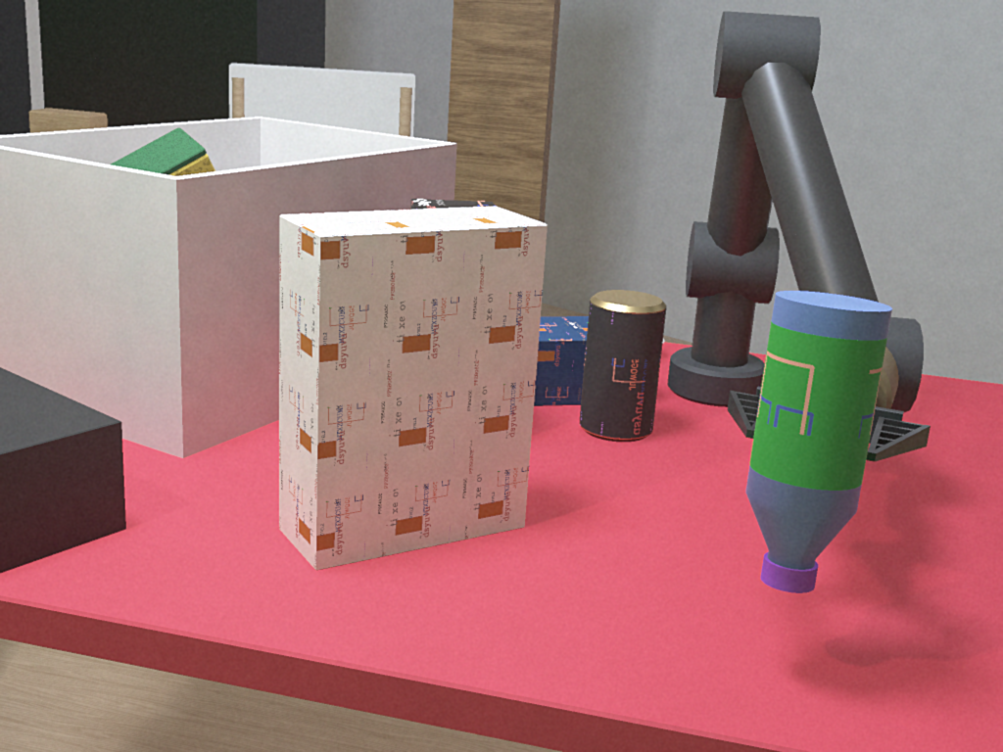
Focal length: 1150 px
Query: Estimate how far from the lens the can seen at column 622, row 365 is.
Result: 97.6 cm
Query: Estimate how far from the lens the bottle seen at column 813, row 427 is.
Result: 59.7 cm
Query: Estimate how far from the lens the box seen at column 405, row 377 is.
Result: 73.7 cm
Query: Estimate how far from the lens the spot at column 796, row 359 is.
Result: 59.7 cm
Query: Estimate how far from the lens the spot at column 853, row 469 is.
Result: 60.7 cm
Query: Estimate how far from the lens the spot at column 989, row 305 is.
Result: 312.3 cm
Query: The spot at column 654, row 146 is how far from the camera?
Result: 370.7 cm
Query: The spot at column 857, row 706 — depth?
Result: 63.6 cm
